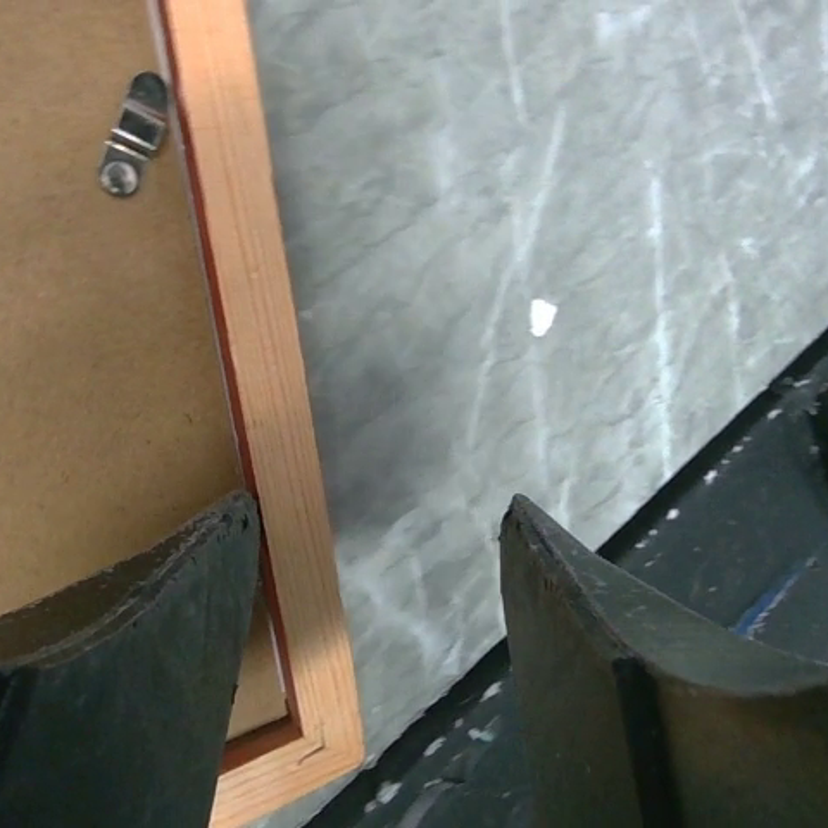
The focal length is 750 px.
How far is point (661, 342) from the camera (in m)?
0.229
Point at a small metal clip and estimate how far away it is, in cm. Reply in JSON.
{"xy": [137, 138], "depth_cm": 14.0}
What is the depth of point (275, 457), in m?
0.150
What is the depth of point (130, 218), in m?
0.141
